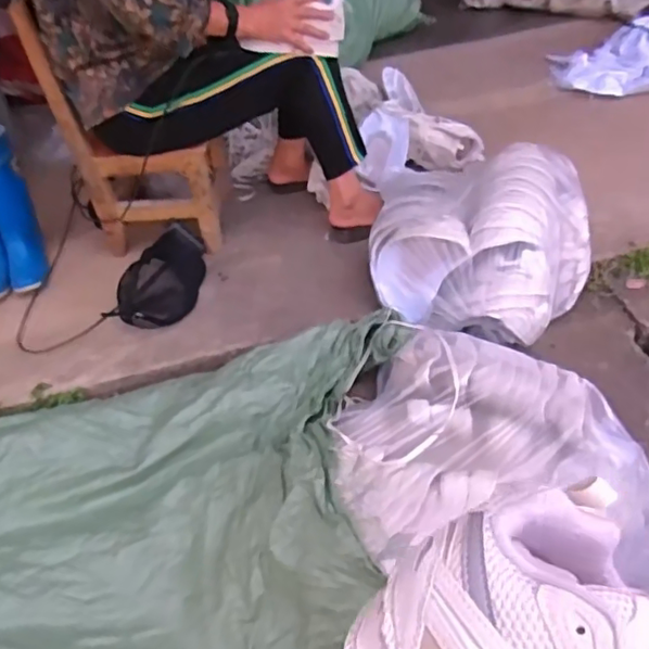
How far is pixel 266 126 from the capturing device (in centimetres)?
166.7

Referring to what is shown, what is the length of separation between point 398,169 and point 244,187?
43.0 cm

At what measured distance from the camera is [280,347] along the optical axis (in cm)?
118.0

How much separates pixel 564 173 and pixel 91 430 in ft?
3.363

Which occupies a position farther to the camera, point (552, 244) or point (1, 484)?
point (552, 244)

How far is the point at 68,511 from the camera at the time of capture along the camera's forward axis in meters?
1.021

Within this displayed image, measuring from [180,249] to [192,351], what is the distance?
0.270m

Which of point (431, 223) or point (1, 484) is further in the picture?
point (431, 223)

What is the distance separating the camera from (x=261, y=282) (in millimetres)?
1414

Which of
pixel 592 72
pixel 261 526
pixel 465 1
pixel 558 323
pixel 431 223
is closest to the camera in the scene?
pixel 261 526

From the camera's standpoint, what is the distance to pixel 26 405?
1198 mm

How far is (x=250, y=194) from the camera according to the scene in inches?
64.24

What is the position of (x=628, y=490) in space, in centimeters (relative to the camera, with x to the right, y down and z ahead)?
(41.9, 22.8, 88.1)

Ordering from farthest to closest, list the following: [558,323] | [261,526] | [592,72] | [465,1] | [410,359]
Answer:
[465,1] → [592,72] → [558,323] → [410,359] → [261,526]

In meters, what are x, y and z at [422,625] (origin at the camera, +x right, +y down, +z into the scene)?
(0.043, 0.131, 0.278)

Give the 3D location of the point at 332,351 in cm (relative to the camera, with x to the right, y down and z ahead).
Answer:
(1.5, 4.9, 118.7)

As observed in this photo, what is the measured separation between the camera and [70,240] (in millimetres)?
1458

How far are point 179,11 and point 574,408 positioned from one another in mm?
887

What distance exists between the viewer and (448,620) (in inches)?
10.78

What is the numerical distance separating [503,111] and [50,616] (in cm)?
182.8

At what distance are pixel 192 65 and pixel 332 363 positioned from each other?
0.584 m

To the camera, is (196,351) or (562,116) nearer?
(196,351)

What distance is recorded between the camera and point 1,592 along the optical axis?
89.2 centimetres
